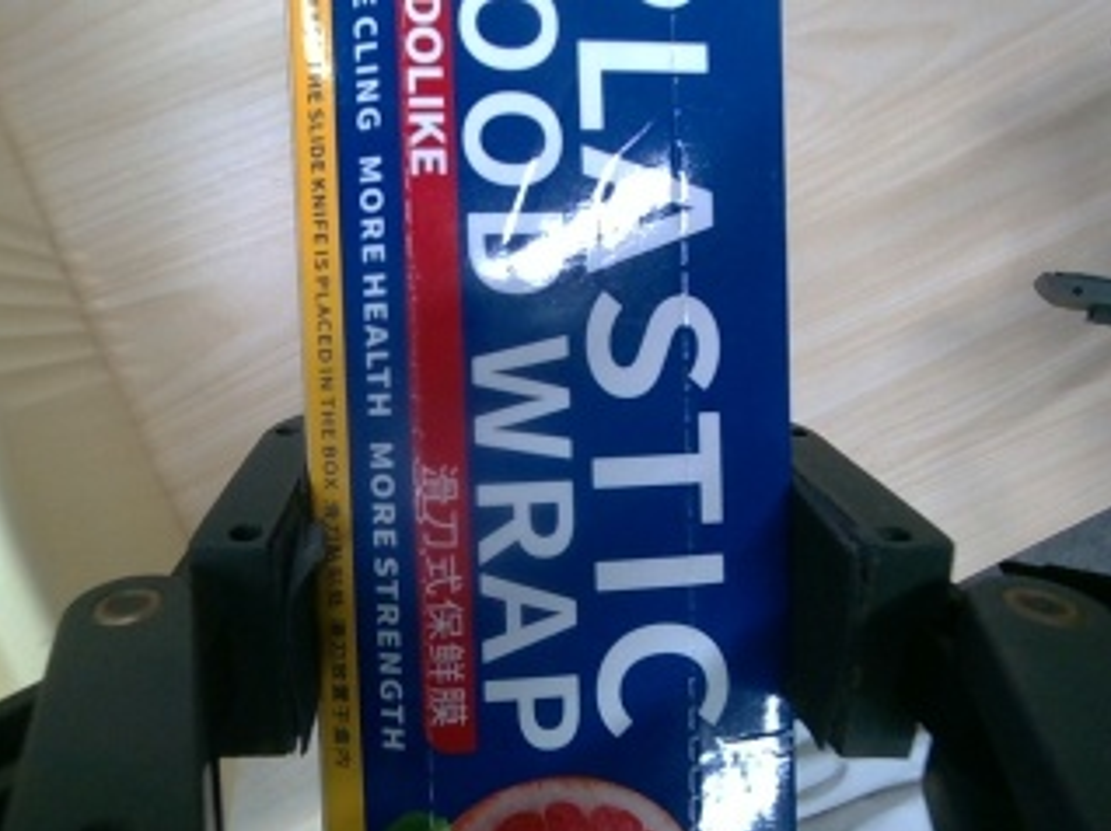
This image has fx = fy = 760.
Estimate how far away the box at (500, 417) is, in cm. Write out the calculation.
Real size ≈ 5.3 cm
Edges: (307, 420), (786, 413)
Apparent size = √((786 - 307)² + (420 - 413)²) = 479 px
Distance from the camera = focal length × real size / apparent size = 760 × 5.3 / 479 = 8.4 cm
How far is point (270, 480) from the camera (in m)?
0.08
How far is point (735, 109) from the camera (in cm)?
8.3
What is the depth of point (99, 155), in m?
0.27
